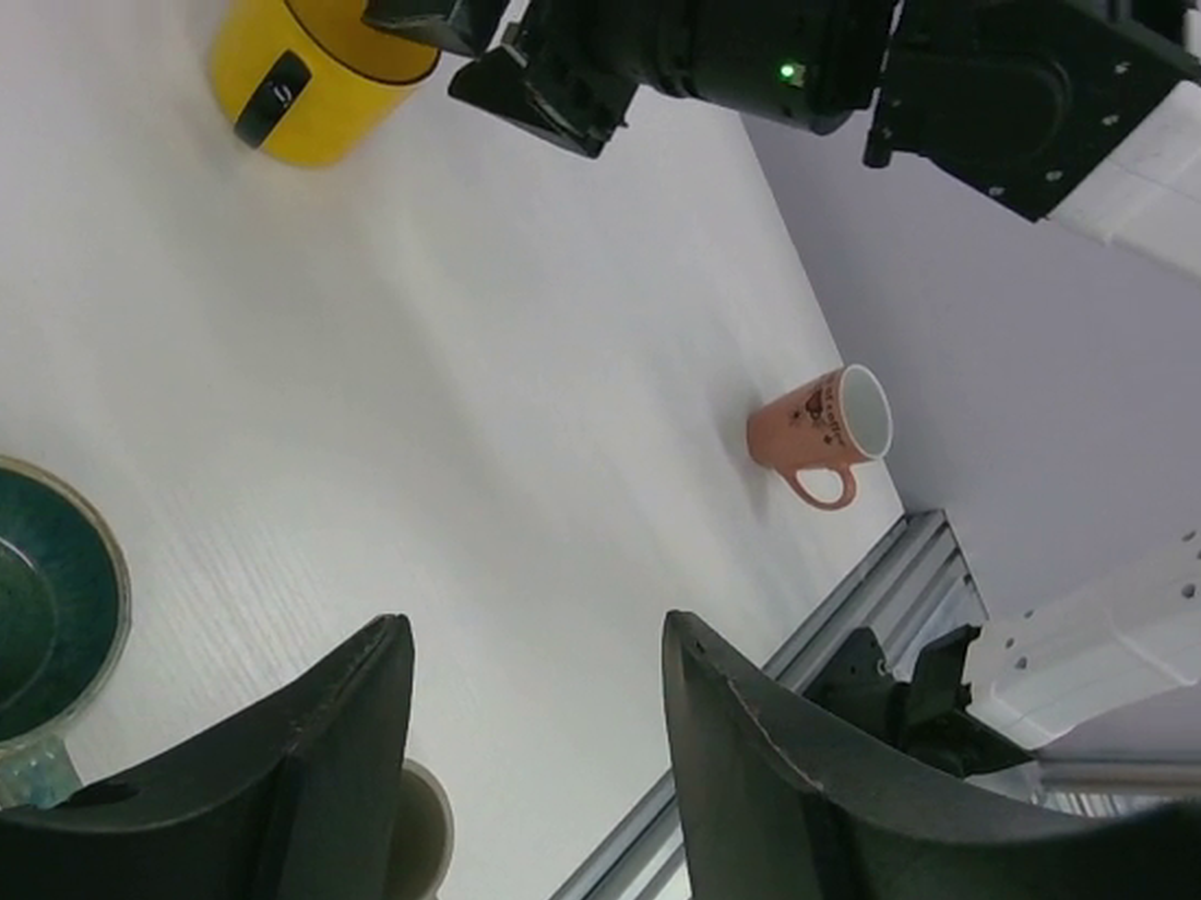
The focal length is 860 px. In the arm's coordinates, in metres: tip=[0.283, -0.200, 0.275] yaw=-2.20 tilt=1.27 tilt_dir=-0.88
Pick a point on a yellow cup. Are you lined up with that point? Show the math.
Yellow cup: at (306, 77)
Spot straight below the gripper: (142, 726)
Offset right in the picture ≈ 0.008 m
Offset up in the picture ≈ 0.268 m
Picture right, in the arm's axes = (cos(yaw), sin(yaw)) = (cos(-2.20), sin(-2.20)) = (-0.589, -0.808)
Picture up, in the arm's axes = (-sin(yaw), cos(yaw)) = (0.808, -0.589)
Move = offset right × picture right + offset up × picture up = 0.008 × (-0.589, -0.808) + 0.268 × (0.808, -0.589) = (0.212, -0.164) m
Goal = tip + move = (0.283, -0.200) + (0.212, -0.164) = (0.495, -0.364) m
Length of the move = √(0.212² + (-0.164)²) = 0.268 m
Lined up (within 0.02 m)? 0.268 ≥ 0.02, so no
